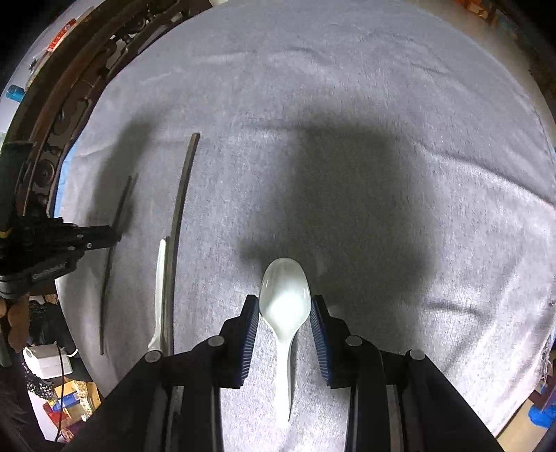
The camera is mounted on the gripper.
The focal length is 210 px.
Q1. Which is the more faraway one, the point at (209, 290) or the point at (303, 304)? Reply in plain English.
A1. I think the point at (209, 290).

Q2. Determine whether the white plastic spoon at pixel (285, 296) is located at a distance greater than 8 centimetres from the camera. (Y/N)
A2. Y

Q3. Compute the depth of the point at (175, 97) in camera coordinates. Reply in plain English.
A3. The camera is 16.3 centimetres from the point at (175, 97).

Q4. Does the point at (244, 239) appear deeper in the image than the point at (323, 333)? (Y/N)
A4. Y

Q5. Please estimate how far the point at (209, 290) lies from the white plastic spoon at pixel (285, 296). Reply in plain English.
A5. Close to 6.0 centimetres.

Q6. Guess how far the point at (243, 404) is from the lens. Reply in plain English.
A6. The camera is 13.3 centimetres from the point at (243, 404).

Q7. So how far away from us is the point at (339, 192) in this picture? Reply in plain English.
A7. 12.5 centimetres, roughly.

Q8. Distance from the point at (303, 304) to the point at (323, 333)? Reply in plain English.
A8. Roughly 3.0 centimetres in a straight line.

